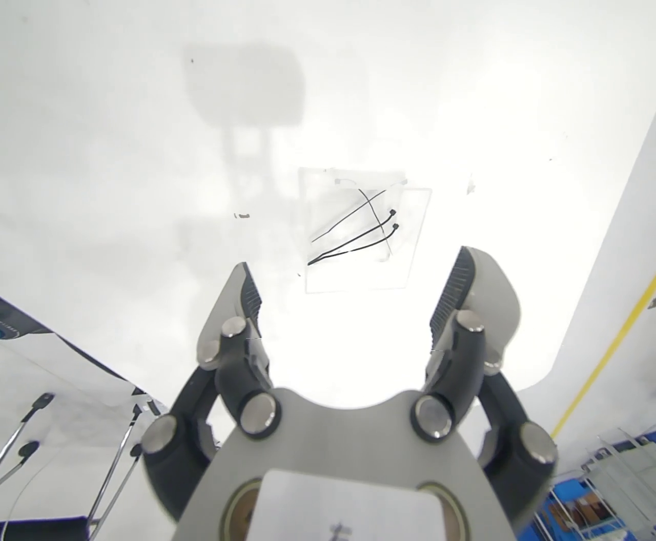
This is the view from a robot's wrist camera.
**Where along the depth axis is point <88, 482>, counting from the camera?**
Approximately 65.9 inches

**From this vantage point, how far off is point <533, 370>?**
Approximately 17.1 inches

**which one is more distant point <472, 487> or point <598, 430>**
Point <598, 430>

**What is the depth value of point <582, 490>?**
Approximately 138.7 inches

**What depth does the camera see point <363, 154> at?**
Approximately 7.3 inches

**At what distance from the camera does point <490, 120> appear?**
Approximately 7.5 inches

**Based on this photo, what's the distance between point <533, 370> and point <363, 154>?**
Approximately 20.4 inches

